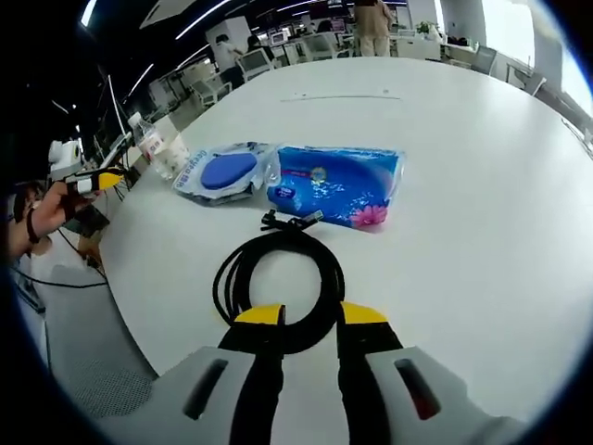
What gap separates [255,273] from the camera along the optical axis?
17.1cm

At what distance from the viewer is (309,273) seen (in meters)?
0.159

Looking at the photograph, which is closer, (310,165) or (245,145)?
(310,165)

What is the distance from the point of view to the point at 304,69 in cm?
66.8

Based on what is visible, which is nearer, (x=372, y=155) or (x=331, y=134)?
(x=372, y=155)

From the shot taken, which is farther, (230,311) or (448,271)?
(230,311)

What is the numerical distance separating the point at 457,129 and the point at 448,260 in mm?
235

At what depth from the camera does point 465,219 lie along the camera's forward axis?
0.468 ft

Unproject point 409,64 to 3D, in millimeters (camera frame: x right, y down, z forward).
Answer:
(394, -584, 493)

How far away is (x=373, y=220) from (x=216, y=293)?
15.7cm

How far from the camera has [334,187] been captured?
0.646 feet

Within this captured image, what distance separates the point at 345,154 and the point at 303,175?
0.052 metres

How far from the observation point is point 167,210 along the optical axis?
0.285 metres

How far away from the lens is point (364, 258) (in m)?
0.154

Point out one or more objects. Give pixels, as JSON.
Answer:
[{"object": "clear pouch", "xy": [220, 171]}]

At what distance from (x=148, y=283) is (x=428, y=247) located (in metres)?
0.340

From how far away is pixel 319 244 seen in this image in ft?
0.536

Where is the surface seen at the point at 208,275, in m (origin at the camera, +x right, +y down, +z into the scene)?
(-0.104, 0.063, 0.183)
